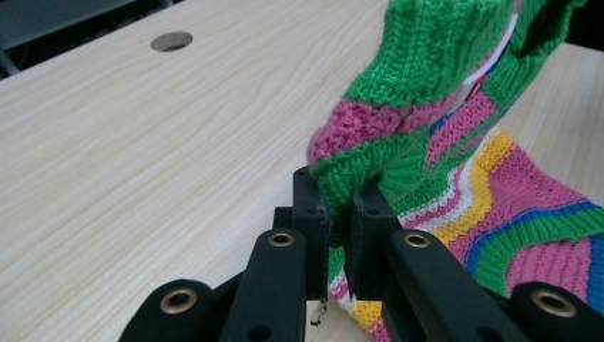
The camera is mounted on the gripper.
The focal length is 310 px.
When the knit at (429, 64) and point (516, 247) are compared by distance to the camera, the closer is the knit at (429, 64).
Measured from the camera, the closer of point (83, 64) and point (479, 230) is point (479, 230).
Point (217, 160) sits 24 centimetres from the camera.
Measured from the camera, point (84, 183) is 23 centimetres away.
The distance from the knit at (429, 64) to point (463, 292) is 6 centimetres.
